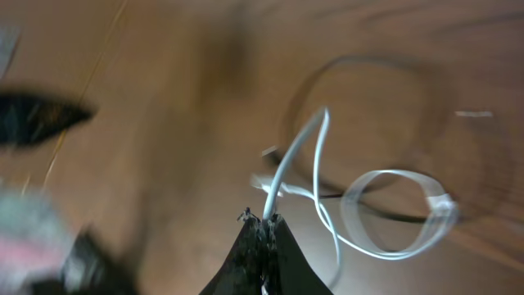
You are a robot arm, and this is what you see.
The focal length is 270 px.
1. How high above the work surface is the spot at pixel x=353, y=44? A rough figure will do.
about 0 mm
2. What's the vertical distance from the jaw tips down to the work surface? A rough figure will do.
about 302 mm
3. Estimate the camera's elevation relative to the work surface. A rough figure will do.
about 388 mm
